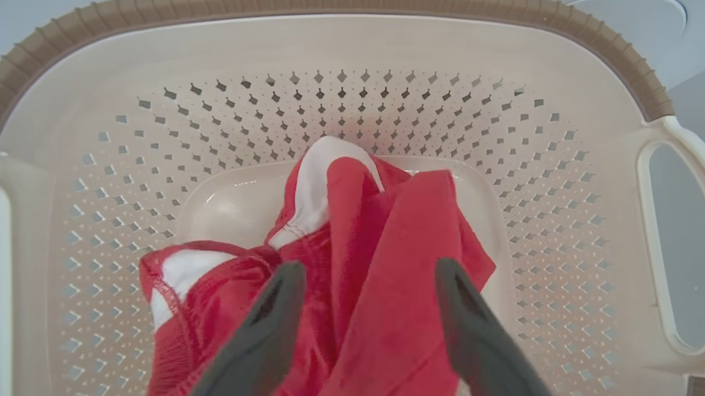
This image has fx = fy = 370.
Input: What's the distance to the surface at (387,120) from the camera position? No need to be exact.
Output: 232mm
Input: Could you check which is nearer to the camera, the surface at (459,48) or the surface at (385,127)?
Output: The surface at (459,48)
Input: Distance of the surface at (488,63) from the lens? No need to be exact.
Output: 175mm
